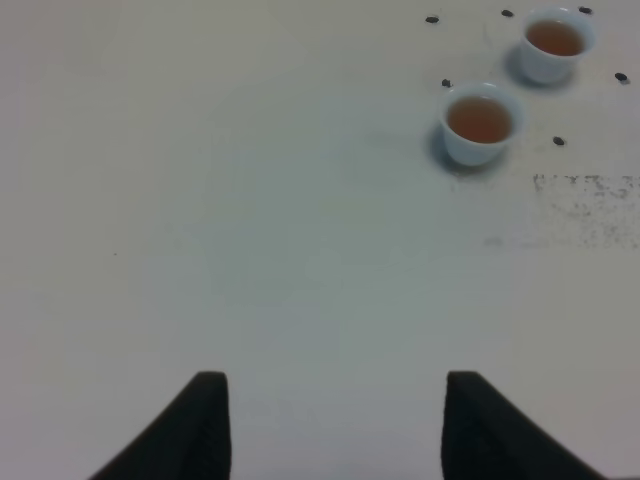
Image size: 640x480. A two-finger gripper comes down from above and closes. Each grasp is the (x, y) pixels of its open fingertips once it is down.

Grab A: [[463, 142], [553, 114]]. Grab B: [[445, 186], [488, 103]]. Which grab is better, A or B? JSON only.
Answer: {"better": "B", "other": "slips"}

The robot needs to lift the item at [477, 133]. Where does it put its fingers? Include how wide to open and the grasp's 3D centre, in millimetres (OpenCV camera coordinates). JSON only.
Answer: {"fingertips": [[415, 127], [530, 159]], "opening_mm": 75, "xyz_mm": [94, -65, 393]}

